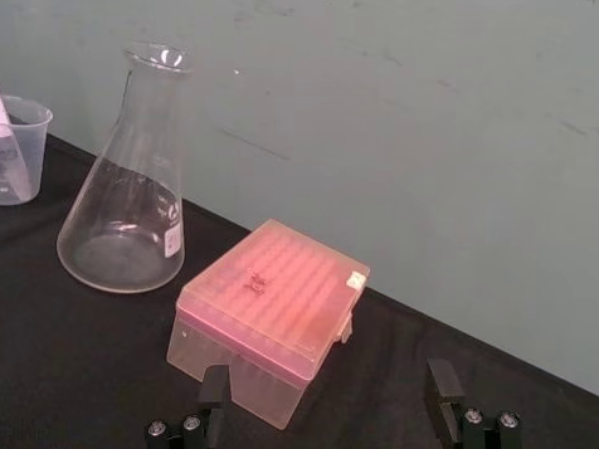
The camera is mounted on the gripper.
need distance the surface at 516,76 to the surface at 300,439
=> ~47 cm
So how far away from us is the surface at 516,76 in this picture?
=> ~56 cm
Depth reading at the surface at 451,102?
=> ~60 cm
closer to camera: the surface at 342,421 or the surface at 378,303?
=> the surface at 342,421
